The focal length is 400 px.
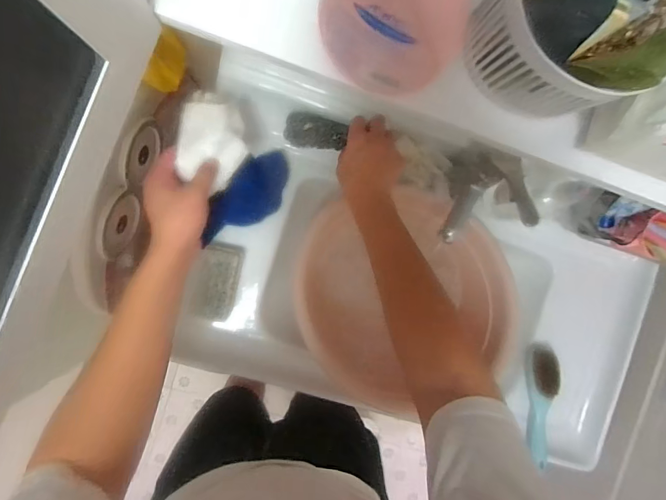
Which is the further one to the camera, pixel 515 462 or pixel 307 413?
pixel 307 413

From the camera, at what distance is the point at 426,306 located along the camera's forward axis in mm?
438

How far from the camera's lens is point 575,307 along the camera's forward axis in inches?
28.05

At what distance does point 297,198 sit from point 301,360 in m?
0.257

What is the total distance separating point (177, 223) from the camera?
0.436 m

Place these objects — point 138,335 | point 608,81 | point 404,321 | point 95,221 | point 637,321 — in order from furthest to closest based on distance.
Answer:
point 637,321 > point 95,221 > point 404,321 > point 138,335 > point 608,81

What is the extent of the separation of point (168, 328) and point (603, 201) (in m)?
0.599

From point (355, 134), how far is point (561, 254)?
0.446 m

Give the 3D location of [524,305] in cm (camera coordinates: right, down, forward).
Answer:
(35.8, 10.4, 74.5)

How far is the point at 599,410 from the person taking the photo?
2.257ft

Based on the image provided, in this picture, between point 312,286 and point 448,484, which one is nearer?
point 448,484

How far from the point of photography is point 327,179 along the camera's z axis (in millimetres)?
635

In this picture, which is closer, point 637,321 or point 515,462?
point 515,462

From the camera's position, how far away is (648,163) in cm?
30.2

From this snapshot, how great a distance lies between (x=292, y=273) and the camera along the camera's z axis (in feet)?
2.135

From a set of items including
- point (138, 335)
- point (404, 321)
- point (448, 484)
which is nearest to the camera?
point (448, 484)

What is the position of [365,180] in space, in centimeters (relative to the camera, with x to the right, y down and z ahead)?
(4.2, -8.9, 51.3)

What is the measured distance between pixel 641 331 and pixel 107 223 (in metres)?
0.916

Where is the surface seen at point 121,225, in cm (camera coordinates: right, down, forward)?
(-34.6, -4.0, 65.1)

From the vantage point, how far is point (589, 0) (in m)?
0.231

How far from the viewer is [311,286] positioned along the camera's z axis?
2.107 ft

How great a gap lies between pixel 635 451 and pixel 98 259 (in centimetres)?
91.9

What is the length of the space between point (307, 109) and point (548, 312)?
54.8cm
